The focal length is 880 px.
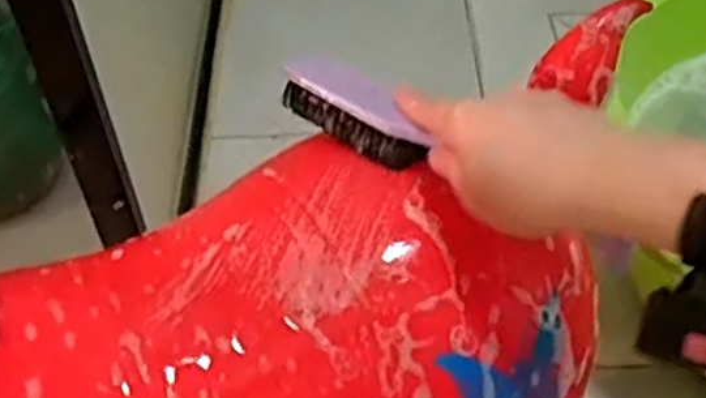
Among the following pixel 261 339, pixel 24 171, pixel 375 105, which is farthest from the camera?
pixel 24 171

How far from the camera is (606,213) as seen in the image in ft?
1.197

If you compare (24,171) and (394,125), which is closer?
(394,125)

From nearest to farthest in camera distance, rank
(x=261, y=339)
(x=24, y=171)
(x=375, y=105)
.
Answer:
(x=261, y=339) < (x=375, y=105) < (x=24, y=171)

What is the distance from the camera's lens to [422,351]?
446mm

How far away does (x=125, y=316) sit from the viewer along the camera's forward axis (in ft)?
1.458

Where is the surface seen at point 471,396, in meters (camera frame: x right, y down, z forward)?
(0.062, 0.103, 0.457)

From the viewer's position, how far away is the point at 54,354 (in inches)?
16.35

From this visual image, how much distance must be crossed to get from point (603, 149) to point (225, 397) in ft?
0.704

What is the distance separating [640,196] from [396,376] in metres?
0.160

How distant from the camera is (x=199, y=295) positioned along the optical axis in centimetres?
45.5

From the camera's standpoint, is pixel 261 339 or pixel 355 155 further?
pixel 355 155

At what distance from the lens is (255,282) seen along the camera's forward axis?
45.5cm

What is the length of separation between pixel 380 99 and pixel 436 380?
155 mm

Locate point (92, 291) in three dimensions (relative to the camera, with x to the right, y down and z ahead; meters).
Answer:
(-0.136, 0.048, 0.457)

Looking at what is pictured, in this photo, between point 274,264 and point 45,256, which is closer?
point 274,264

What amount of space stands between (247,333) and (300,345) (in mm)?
28

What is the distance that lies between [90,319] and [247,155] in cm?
44.4

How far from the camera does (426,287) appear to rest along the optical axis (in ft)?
1.480

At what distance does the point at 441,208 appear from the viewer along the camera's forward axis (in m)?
0.467

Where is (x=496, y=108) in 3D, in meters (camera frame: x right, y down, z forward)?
(0.067, -0.042, 0.409)

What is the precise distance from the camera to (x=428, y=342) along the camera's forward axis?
0.446m
